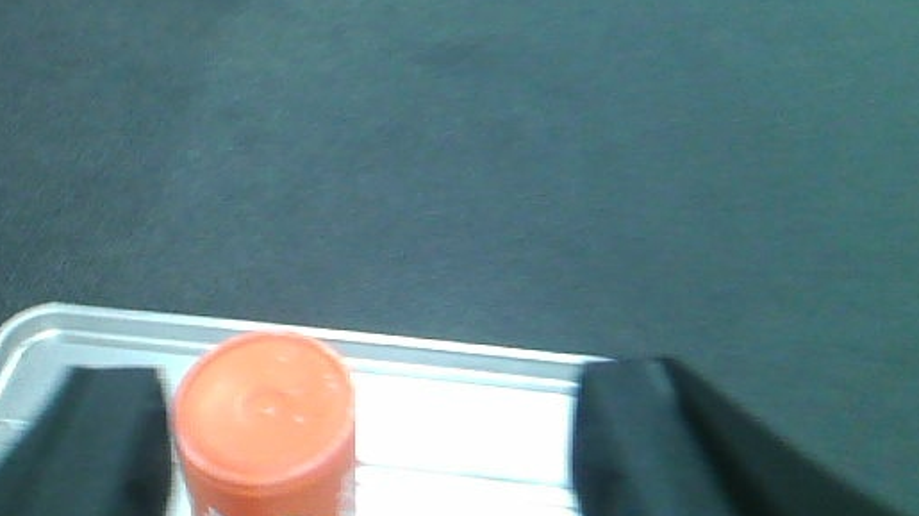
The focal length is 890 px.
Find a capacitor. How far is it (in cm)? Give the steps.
Pixel: (268, 486)
Opposite edges: (186, 483), (354, 483)
Size in the image = 354 - 186 = 168 px
Actual size ≈ 4.0 cm
Distance from the camera = focal length × actual size / size in the image = 890 × 4.0 / 168 = 21.2 cm
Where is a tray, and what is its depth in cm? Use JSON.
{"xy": [504, 441], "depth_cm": 29.6}
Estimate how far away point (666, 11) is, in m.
0.515
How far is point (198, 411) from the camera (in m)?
0.211
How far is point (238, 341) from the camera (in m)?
0.226
